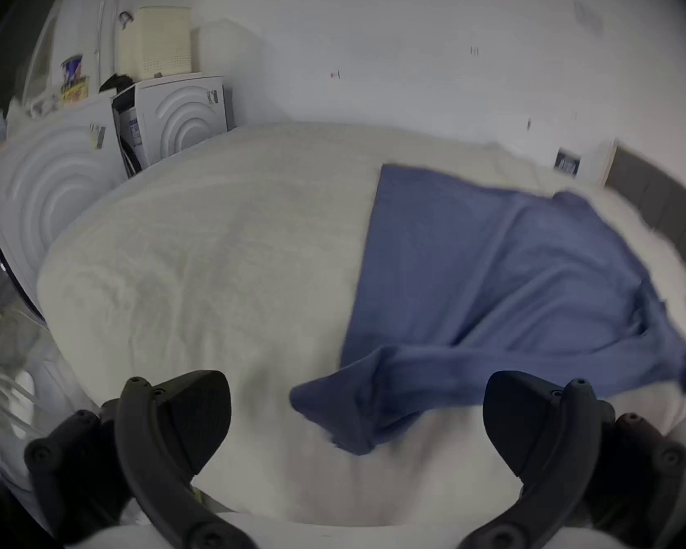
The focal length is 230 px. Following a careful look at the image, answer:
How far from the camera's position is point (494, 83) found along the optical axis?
0.672 m

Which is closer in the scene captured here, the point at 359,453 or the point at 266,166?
the point at 359,453

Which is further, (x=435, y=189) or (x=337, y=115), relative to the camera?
(x=337, y=115)

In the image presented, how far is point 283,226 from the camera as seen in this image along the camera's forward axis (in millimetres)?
281

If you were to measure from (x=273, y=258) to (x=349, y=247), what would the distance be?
0.269 feet

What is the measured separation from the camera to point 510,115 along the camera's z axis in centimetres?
74.6

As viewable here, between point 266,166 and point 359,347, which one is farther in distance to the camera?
point 266,166

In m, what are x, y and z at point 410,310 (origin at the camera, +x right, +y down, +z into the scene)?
(0.058, 0.032, 0.196)

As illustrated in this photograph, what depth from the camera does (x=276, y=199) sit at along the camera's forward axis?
330 millimetres

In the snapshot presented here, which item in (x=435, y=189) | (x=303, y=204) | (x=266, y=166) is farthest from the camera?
(x=266, y=166)

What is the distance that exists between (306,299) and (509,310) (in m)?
0.194

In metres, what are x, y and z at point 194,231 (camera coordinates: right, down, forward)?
(-0.204, -0.055, 0.276)

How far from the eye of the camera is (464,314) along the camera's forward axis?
0.189 meters

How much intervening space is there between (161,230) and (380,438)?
37.1 centimetres

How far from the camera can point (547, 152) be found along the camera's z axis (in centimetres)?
78.0

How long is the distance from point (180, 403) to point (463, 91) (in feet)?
4.143

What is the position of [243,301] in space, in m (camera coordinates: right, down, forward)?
(-0.089, 0.025, 0.199)

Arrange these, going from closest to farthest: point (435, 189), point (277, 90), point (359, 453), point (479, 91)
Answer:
point (359, 453) < point (435, 189) < point (479, 91) < point (277, 90)

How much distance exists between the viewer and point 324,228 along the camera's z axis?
0.278 meters

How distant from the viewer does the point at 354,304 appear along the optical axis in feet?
0.659

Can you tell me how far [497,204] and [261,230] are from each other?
387 mm

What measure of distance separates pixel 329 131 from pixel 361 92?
40.7 cm

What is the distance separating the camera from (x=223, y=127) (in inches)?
38.92
